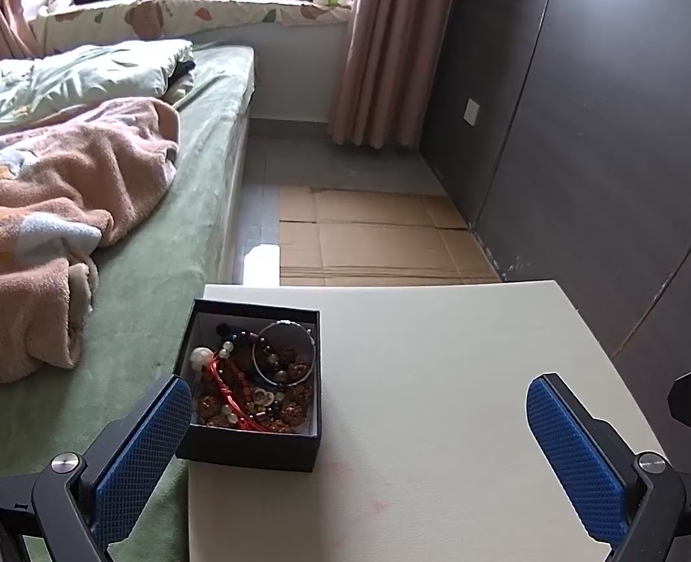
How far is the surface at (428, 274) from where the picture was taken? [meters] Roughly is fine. Roughly 1.16 meters
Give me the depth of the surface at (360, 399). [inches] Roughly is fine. Roughly 13 inches
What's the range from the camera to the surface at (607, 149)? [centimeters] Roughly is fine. Roughly 72 centimeters
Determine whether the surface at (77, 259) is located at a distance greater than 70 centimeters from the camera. No
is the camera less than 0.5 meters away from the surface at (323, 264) No
